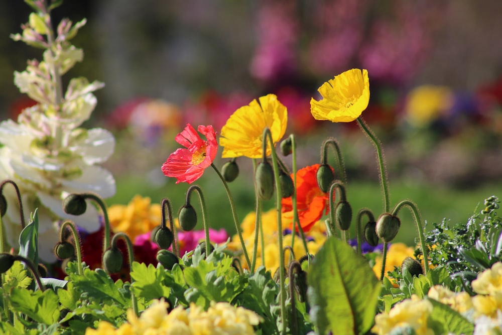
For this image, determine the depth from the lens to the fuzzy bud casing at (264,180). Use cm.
The camera is 49.3 centimeters from the fuzzy bud casing at (264,180).

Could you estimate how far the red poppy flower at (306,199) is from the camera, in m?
The camera is 0.605 meters from the red poppy flower at (306,199).

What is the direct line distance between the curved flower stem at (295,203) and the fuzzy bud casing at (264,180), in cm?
Close to 5.9 centimeters.

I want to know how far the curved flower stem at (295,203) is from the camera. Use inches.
The curved flower stem at (295,203) sits about 21.6 inches away.

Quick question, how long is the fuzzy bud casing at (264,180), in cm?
That's around 2.0 centimeters.

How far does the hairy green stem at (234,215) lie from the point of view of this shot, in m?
Maybe 0.549 meters.

